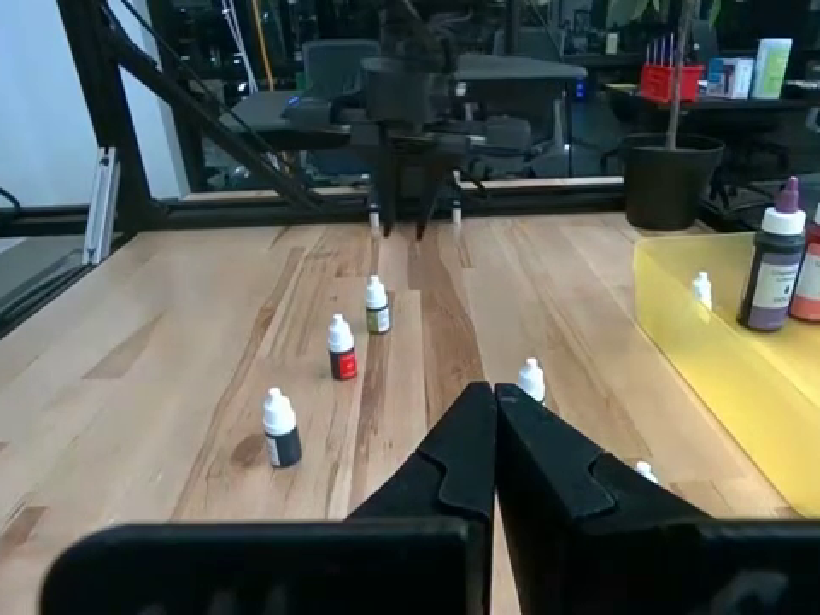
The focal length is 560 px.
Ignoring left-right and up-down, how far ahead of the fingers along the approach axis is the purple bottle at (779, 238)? I'd say 31.6 centimeters.
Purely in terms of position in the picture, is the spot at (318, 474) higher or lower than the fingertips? In the picture, the spot at (318, 474) appears lower than the fingertips.
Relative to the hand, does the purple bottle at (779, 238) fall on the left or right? I'd say right.
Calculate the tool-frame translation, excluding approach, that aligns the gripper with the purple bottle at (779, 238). Move 24.7 centimeters to the right and 4.1 centimeters down.
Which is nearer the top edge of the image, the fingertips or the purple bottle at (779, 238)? The purple bottle at (779, 238) is nearer the top of the image than the fingertips.
